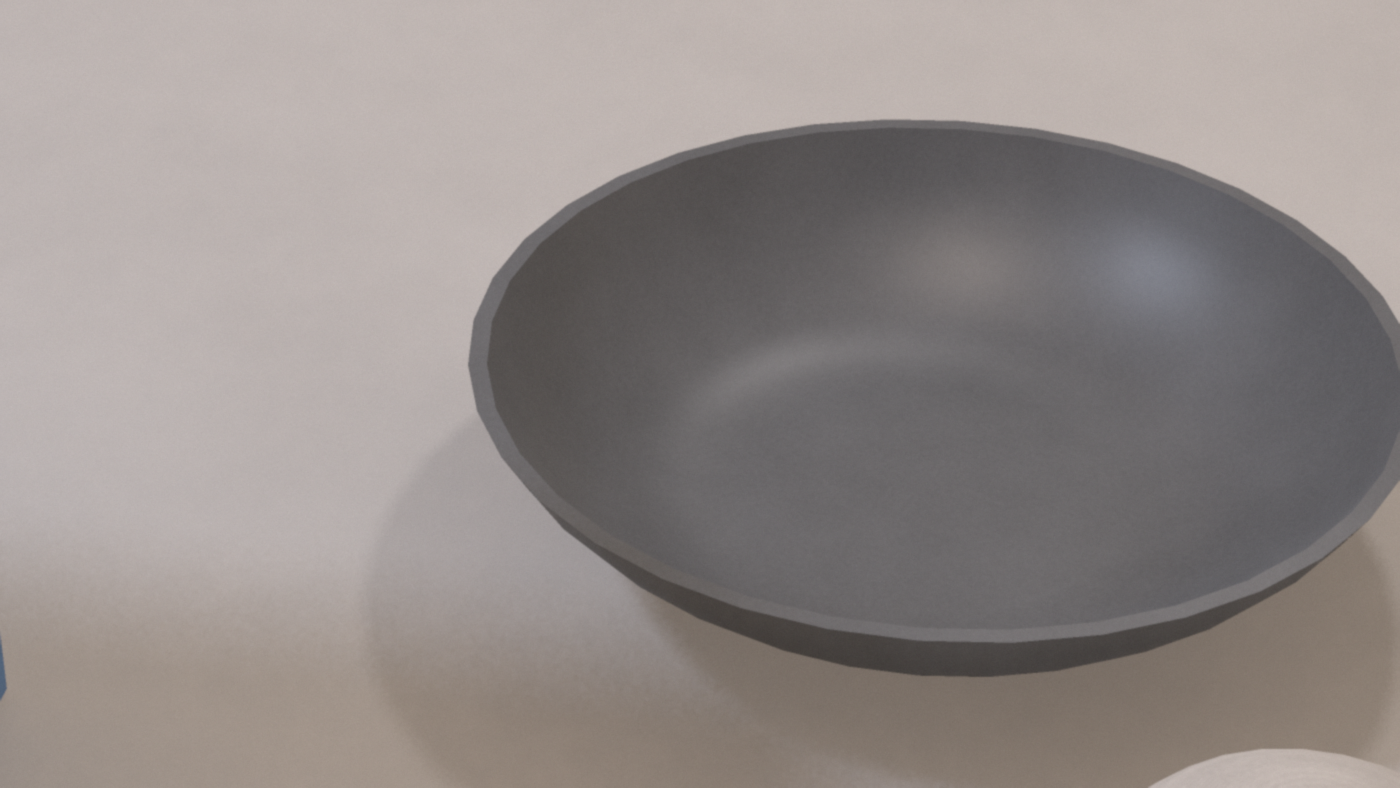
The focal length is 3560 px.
### The point at (x=1320, y=445) — depth?
57.3 cm

### Which of these two is further from the camera: the point at (x=981, y=611), the point at (x=1373, y=216)?
The point at (x=1373, y=216)

### Which lies at the greater depth: the bowl at (x=941, y=392) or the point at (x=287, y=787)?
The bowl at (x=941, y=392)

### So how far is the bowl at (x=941, y=392) from the point at (x=1036, y=359)?
1.9 cm

### How far is the point at (x=1320, y=445) from the point at (x=1373, y=216)?
10.6 cm

### In this image, which is closer: the point at (x=1036, y=359) or the point at (x=1303, y=60)?
The point at (x=1036, y=359)

### camera to the point at (x=54, y=601) distance pls
56.2 cm

### Length of the straight line joining the point at (x=287, y=787) and the point at (x=1303, y=60)?
29.4 cm

